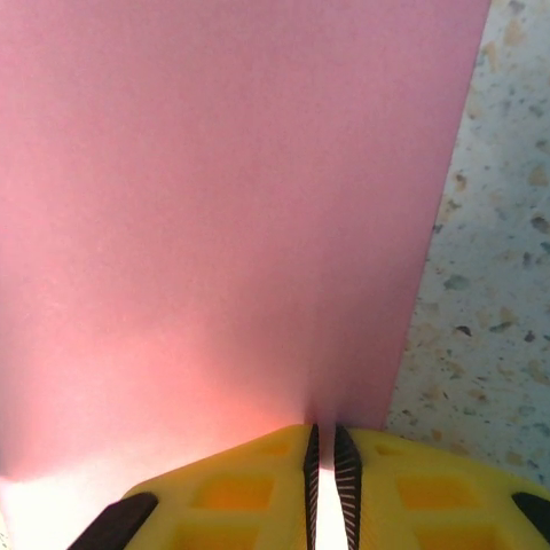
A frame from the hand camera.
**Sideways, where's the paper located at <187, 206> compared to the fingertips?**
2.7 cm to the left

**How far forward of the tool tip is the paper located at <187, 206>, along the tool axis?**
1.1 cm

